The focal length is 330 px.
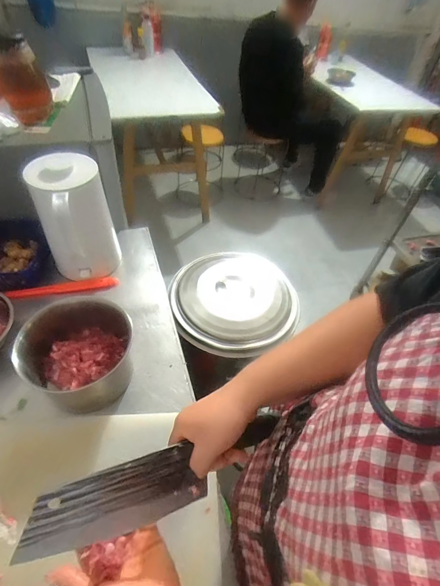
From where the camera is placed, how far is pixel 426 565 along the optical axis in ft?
0.470

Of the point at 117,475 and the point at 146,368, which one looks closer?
the point at 117,475

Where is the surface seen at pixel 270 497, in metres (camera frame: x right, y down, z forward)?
(0.048, 0.194, 0.311)

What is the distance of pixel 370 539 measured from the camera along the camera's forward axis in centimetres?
15.9

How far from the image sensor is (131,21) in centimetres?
205.1

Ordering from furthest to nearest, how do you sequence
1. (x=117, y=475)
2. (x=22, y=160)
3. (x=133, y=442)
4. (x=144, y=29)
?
(x=144, y=29)
(x=22, y=160)
(x=133, y=442)
(x=117, y=475)

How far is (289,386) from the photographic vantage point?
364mm

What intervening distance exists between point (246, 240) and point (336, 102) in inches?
40.98

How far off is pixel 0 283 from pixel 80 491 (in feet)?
1.881

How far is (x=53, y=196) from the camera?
58.7cm

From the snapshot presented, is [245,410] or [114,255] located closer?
[245,410]

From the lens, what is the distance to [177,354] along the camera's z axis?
65.6 centimetres

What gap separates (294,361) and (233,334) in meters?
0.501

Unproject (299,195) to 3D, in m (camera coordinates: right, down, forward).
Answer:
(0.636, -0.781, 2.609)

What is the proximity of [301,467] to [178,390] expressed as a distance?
374 mm

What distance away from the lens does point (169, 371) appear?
0.634 meters

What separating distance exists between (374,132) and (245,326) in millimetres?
2266

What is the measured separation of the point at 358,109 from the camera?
6.971 ft

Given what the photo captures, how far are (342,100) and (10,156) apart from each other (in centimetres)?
203.7

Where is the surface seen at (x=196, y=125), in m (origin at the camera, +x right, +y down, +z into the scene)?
(-0.148, -1.066, 2.080)

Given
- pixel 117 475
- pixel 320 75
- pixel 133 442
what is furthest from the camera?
pixel 320 75

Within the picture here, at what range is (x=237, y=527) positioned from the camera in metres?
0.411

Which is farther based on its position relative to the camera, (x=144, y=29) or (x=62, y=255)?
(x=144, y=29)
